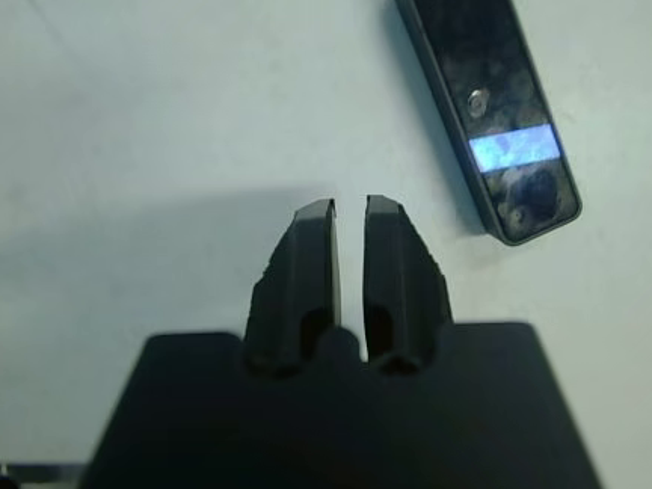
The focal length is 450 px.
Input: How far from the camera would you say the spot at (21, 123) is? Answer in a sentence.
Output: The distance from the camera to the spot at (21, 123) is 13.8 centimeters.
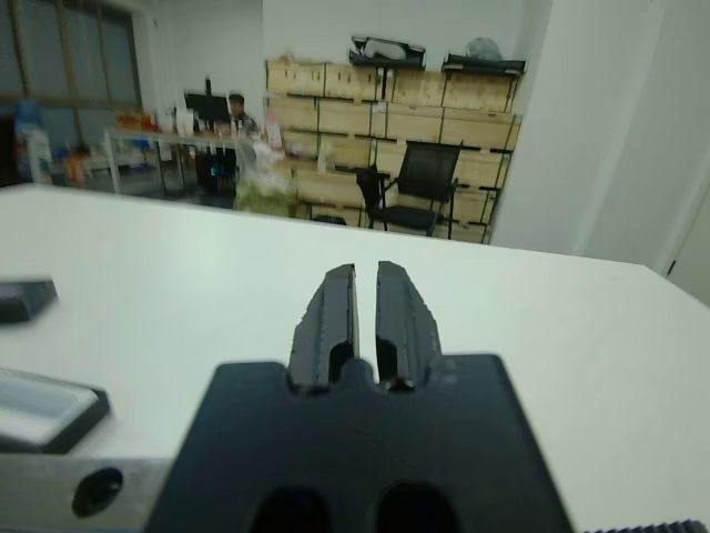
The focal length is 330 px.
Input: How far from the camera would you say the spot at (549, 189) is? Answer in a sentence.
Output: The distance from the camera to the spot at (549, 189) is 227.9 centimeters.
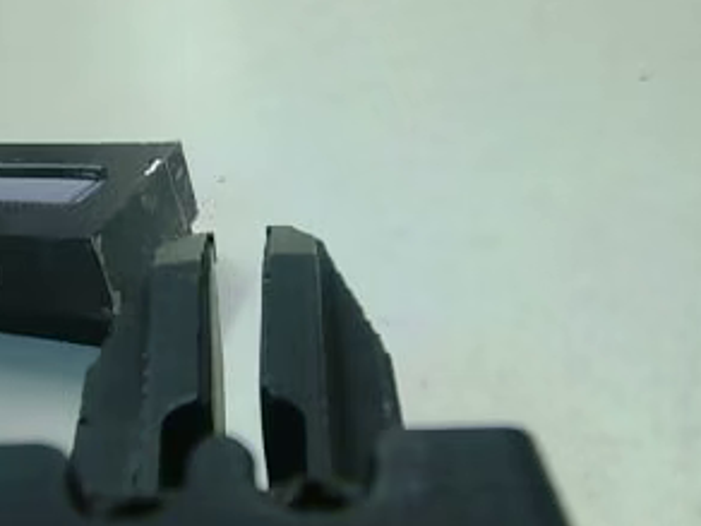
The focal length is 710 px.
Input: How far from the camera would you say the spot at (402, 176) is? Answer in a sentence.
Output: The distance from the camera to the spot at (402, 176) is 24.6 centimeters.
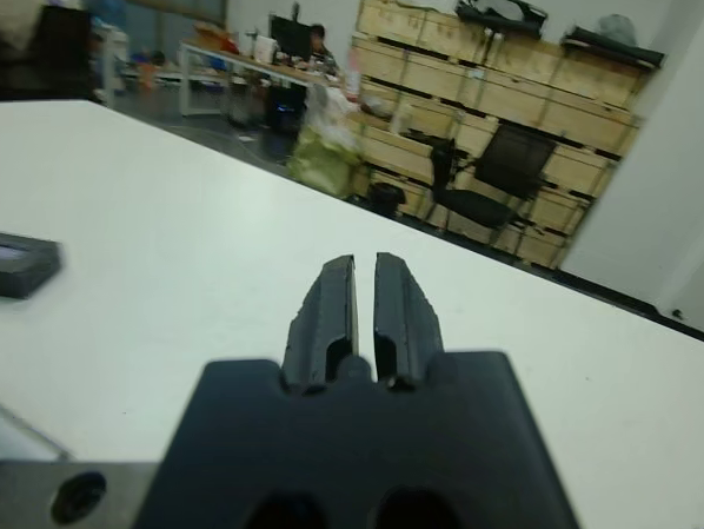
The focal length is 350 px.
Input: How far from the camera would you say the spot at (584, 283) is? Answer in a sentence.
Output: The distance from the camera to the spot at (584, 283) is 231.2 centimeters.
